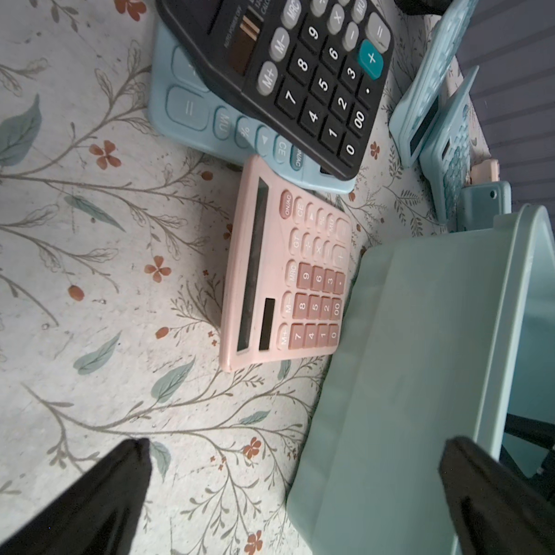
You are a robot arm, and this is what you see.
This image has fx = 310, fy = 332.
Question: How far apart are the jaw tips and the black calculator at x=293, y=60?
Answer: approx. 18.7cm

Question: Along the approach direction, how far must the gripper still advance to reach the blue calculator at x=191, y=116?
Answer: approx. 13.4cm

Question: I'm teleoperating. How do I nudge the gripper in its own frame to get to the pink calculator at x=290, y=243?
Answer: left: 0.1cm, up: 0.8cm, forward: 14.6cm

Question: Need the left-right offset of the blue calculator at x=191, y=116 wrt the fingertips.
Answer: left: 5.6cm

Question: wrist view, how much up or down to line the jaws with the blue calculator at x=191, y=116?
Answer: up: 8.4cm

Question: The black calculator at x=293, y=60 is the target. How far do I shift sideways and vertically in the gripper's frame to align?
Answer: right: 0.1cm, up: 11.1cm

